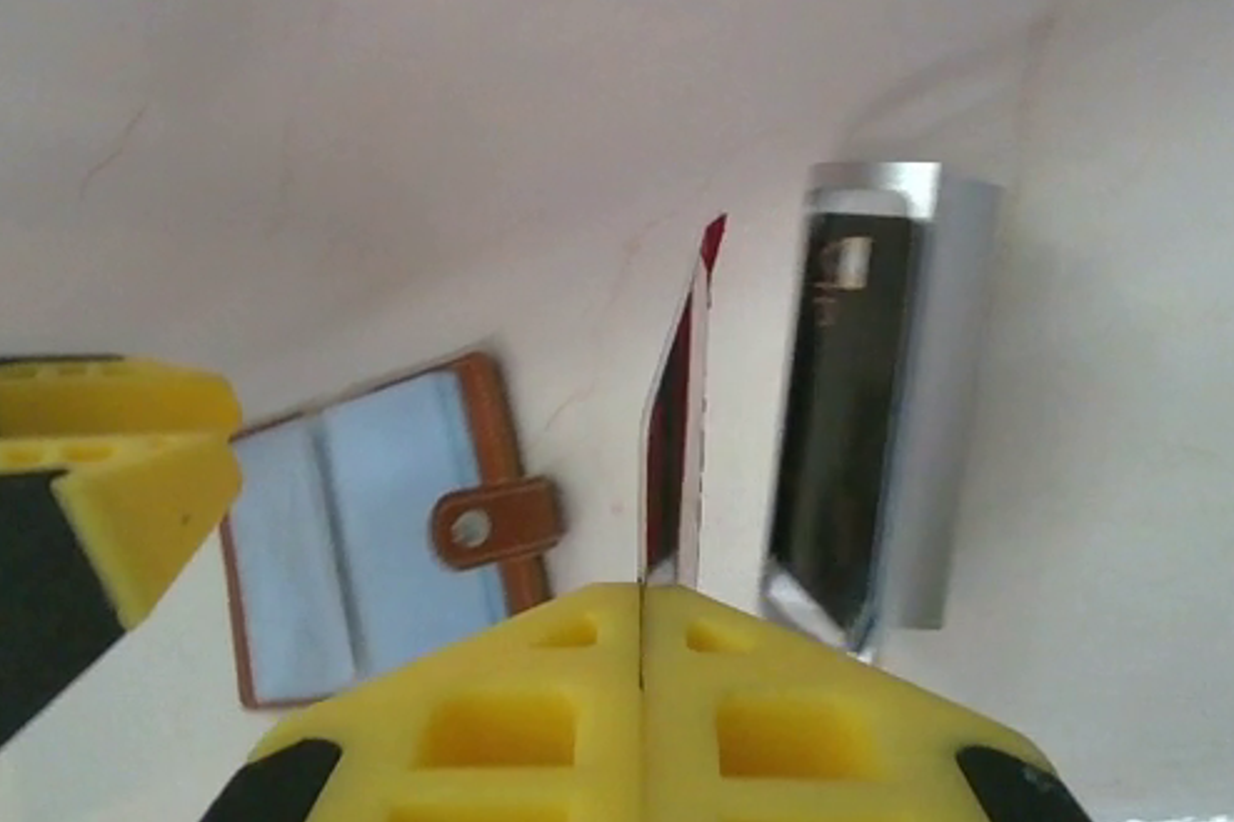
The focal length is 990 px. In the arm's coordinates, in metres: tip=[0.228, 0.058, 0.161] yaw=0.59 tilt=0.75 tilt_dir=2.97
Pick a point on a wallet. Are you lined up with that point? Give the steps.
Wallet: pixel (383, 533)
Where the gripper would land, going straight down: (1027, 448)
Offset right in the picture ~ -0.206 m
Offset up in the picture ~ -0.046 m
Picture right, in the arm's axes = (cos(yaw), sin(yaw)) = (cos(0.59), sin(0.59)) = (0.831, 0.556)
Picture up, in the arm's axes = (-sin(yaw), cos(yaw)) = (-0.556, 0.831)
Move = offset right * picture right + offset up * picture up = -0.206 * (0.831, 0.556) + (-0.046) * (-0.556, 0.831) = (-0.146, -0.153) m
Goal = tip + move = (0.228, 0.058) + (-0.146, -0.153) = (0.082, -0.095) m
Distance to move = sqrt((-0.146)**2 + (-0.153)**2) = 0.211 m
Lined up (within 0.02 m)? 0.211 >= 0.02, so no
